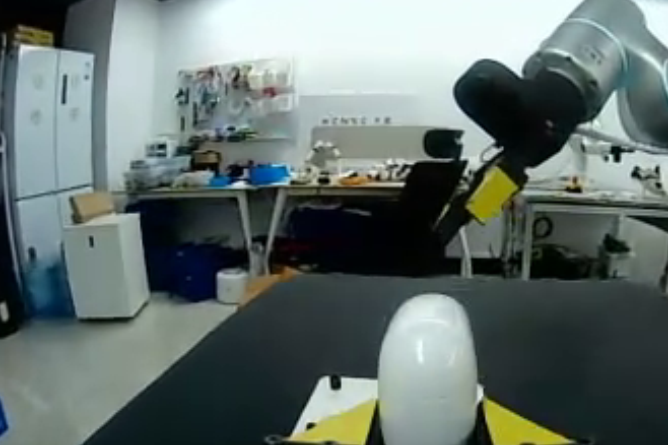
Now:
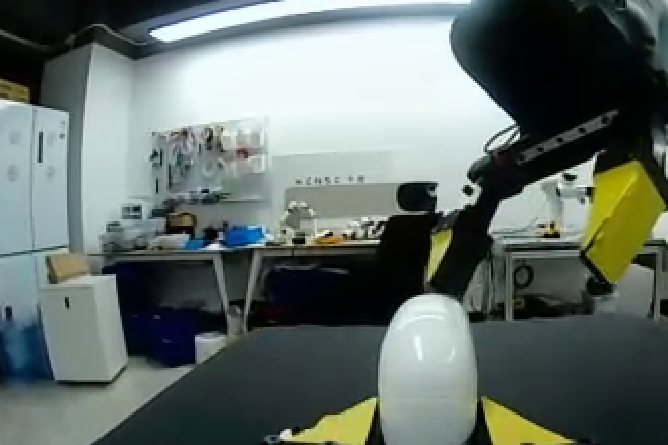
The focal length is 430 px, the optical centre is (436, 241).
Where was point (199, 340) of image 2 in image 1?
[221, 276]
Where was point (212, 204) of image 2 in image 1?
[237, 141]
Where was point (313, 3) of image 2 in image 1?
out of view
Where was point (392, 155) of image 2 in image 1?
[420, 99]
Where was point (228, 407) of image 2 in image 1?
[268, 356]
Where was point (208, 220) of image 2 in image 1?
[233, 158]
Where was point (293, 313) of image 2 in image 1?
[315, 251]
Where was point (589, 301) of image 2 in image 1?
[606, 258]
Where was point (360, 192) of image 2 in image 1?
[386, 133]
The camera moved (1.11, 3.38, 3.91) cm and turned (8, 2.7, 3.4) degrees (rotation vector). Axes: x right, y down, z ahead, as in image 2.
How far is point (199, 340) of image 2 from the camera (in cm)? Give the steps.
In image 1: (221, 276)
Lens distortion: too large to triangulate
Depth by eye: about 240.8 cm
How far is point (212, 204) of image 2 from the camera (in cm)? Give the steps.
In image 1: (237, 141)
Lens distortion: too large to triangulate
Depth by eye: about 310.9 cm
